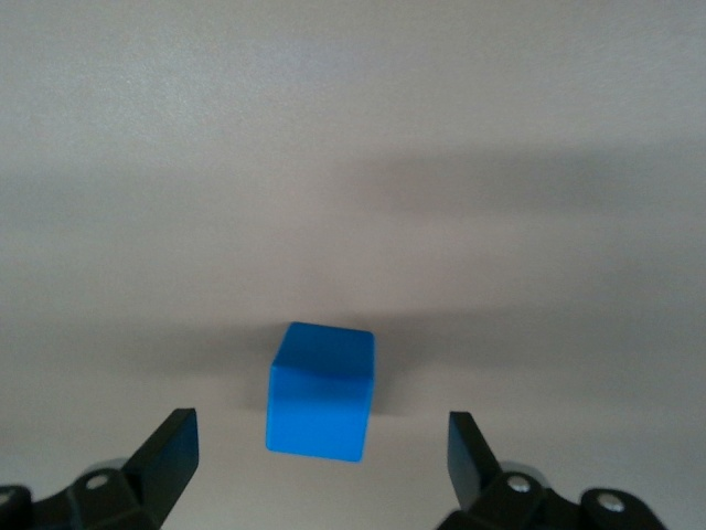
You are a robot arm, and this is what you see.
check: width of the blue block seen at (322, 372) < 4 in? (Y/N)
Y
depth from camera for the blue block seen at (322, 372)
The depth is 20.2 cm.
